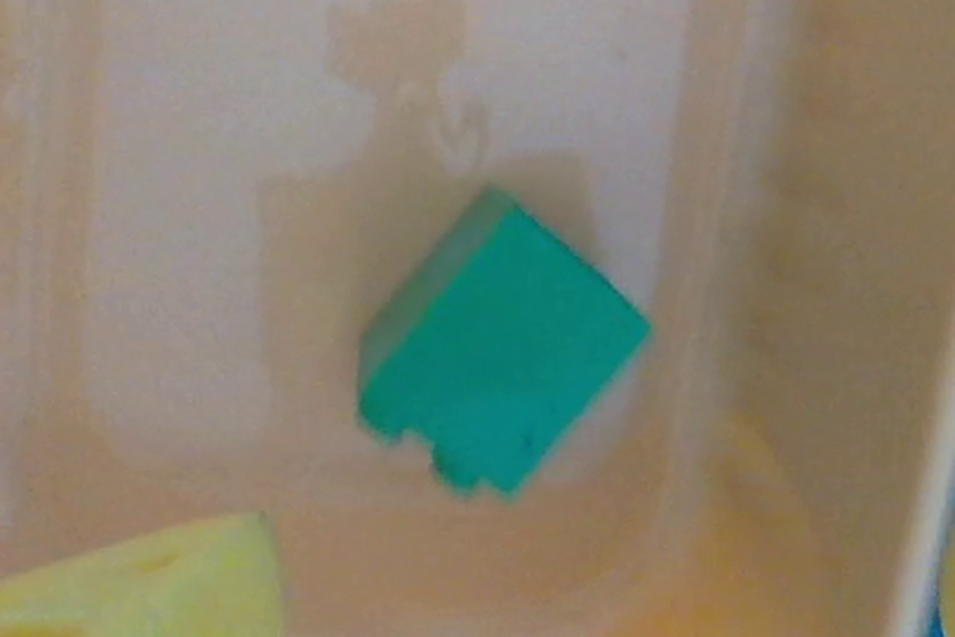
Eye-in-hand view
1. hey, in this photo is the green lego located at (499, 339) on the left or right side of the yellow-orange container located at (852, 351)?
left
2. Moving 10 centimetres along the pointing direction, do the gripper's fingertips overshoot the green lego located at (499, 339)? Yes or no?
Yes.
